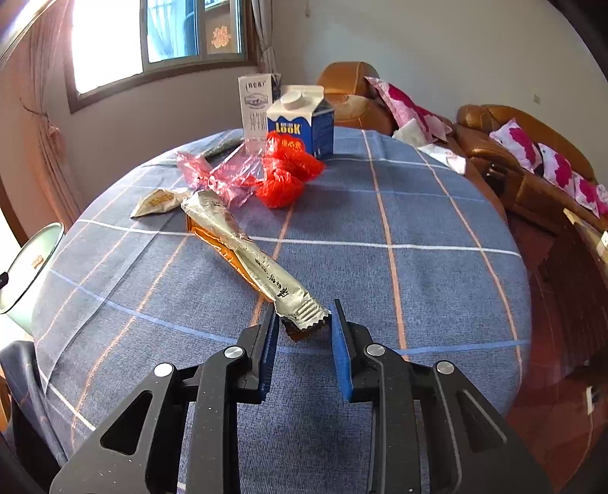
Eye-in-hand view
> Camera-wise, the blue milk carton at (300,121) or the crumpled red plastic bag at (285,171), which is closer?
the crumpled red plastic bag
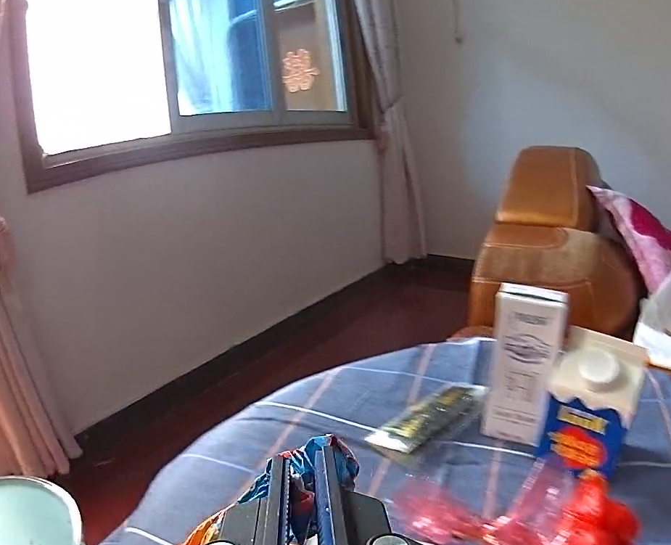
> Camera-wise, the point at (22,328) or the point at (405,13), which is closer?
the point at (22,328)
